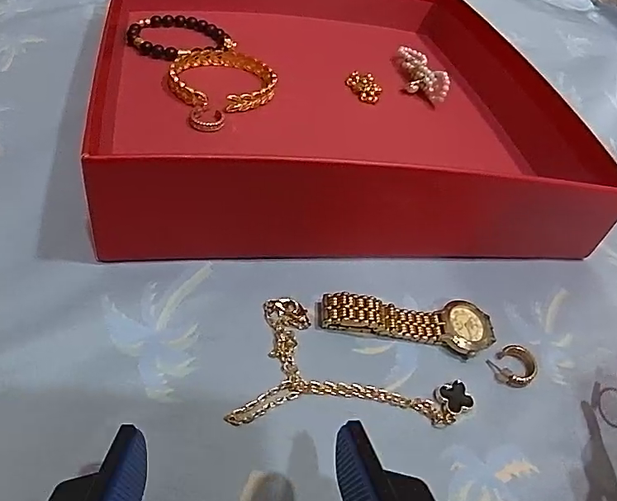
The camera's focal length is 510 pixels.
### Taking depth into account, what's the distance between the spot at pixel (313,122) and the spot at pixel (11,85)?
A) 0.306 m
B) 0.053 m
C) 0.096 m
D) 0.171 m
D

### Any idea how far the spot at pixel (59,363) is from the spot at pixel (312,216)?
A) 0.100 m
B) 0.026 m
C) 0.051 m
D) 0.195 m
A

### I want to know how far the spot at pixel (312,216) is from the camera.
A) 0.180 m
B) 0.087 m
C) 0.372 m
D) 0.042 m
A

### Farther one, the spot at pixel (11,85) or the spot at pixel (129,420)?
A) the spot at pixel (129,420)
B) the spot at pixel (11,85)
B

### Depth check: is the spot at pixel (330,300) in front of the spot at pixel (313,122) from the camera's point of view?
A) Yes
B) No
A

